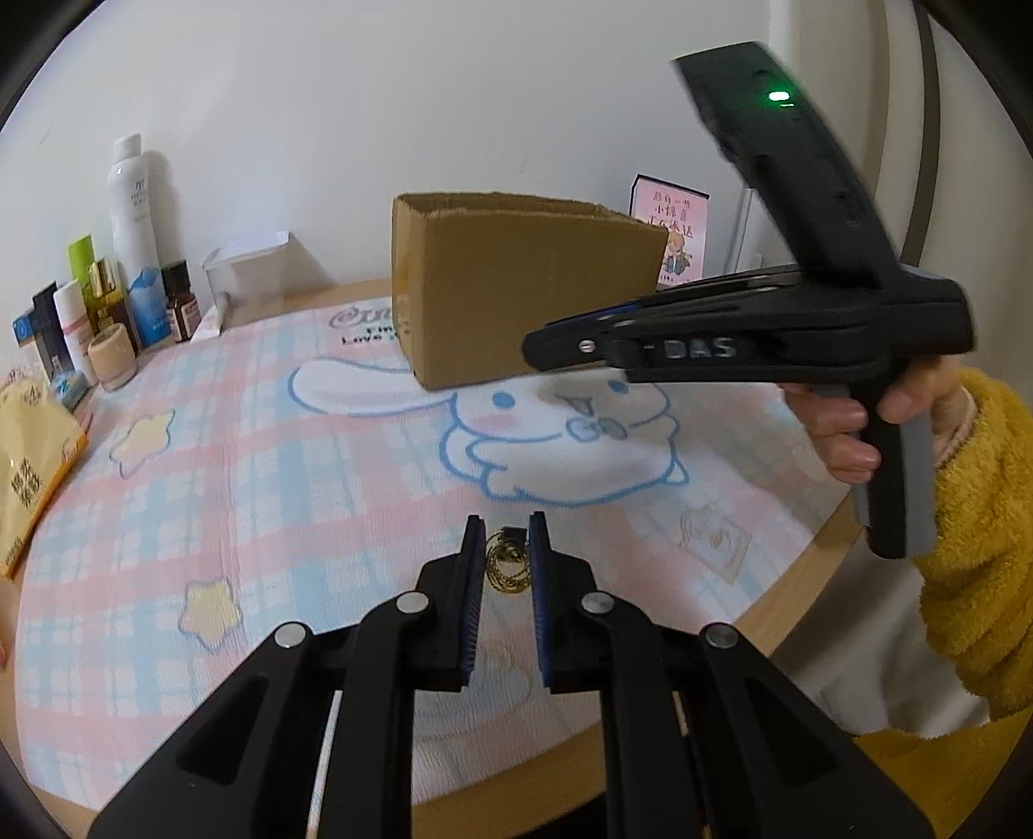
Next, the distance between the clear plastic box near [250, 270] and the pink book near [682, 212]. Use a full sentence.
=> The clear plastic box near [250, 270] and the pink book near [682, 212] sit about 0.536 m from each other.
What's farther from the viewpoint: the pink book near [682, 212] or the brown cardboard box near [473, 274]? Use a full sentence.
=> Depth comparison of the pink book near [682, 212] and the brown cardboard box near [473, 274]: the farther is the pink book.
